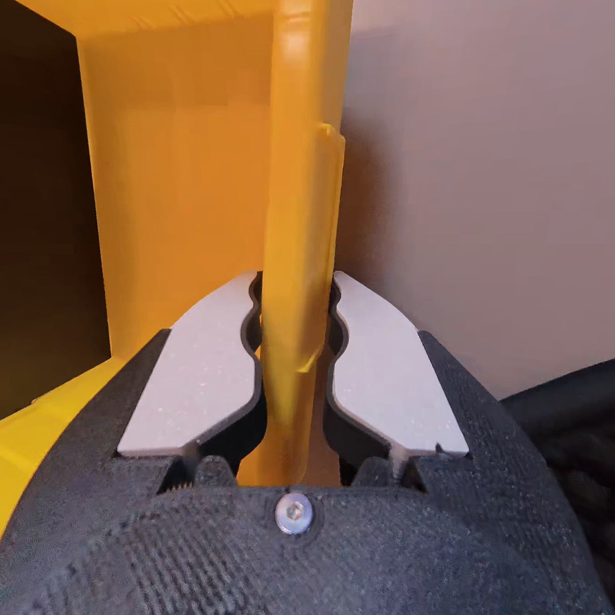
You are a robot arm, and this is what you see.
**please estimate depth for pixel <2, 373>
A rough figure will do.**
15 centimetres

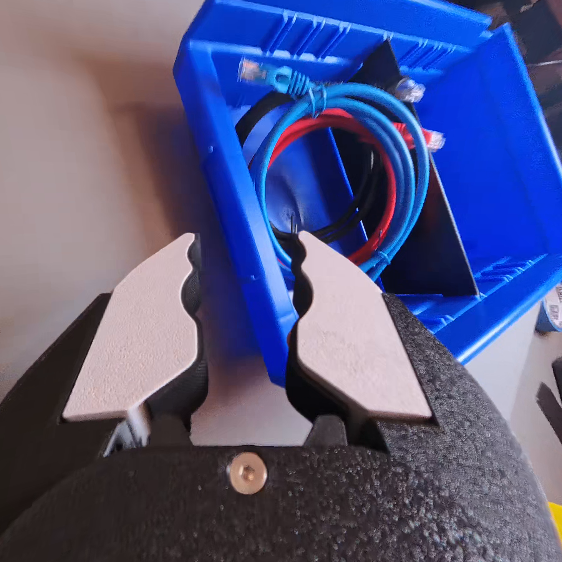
**please estimate depth for pixel <38, 324>
A rough figure will do.**
15 centimetres

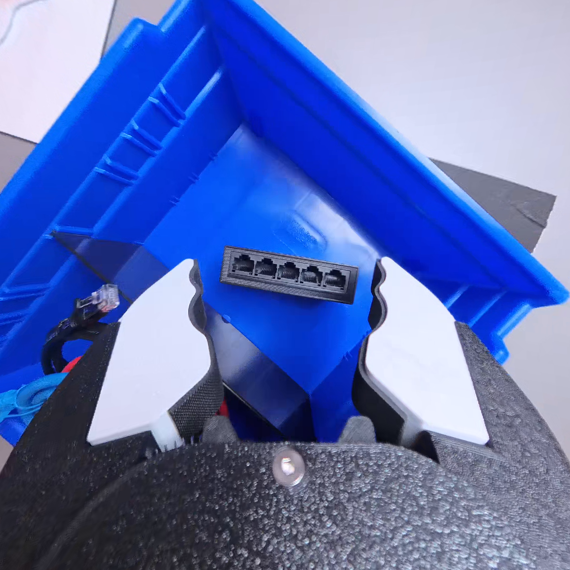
**please estimate depth for pixel <203, 145>
A rough figure will do.**
19 centimetres

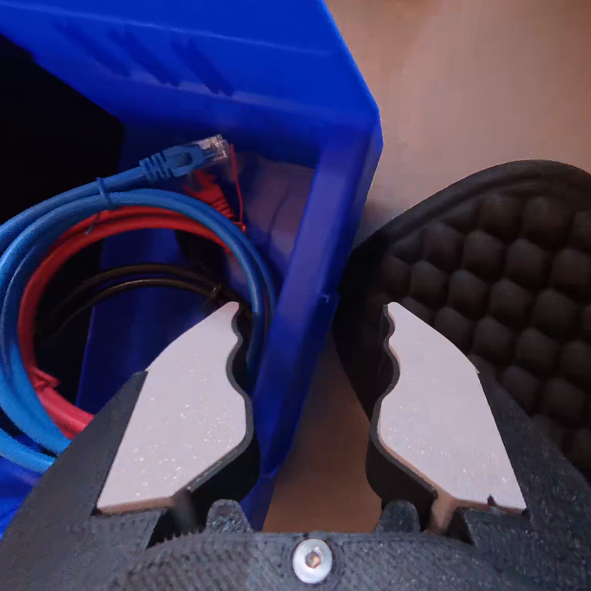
**please estimate depth for pixel <110, 198>
A rough figure will do.**
15 centimetres

